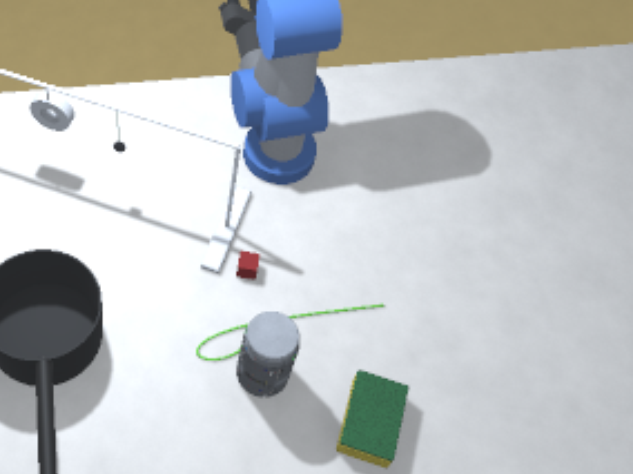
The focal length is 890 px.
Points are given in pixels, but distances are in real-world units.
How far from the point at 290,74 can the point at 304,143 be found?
195 millimetres

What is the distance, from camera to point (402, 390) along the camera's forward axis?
1.26 metres

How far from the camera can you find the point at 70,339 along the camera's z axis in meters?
1.25

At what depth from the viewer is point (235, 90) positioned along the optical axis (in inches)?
53.73

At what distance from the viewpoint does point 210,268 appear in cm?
134.1

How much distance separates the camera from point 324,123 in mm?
1367

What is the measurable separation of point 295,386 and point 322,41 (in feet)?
1.59

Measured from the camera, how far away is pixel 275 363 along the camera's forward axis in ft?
3.82

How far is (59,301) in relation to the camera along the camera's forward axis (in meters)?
1.28

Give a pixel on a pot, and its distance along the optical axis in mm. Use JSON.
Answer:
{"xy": [36, 323], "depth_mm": 1251}

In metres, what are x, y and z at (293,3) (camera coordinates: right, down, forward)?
(-0.032, -0.322, 1.219)

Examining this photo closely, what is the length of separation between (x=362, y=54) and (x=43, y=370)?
1656 mm

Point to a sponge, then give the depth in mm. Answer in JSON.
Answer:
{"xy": [373, 419], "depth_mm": 1232}

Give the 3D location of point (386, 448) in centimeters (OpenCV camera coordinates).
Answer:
(8.9, 27.8, 121.4)

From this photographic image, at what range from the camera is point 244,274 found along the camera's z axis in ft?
4.41
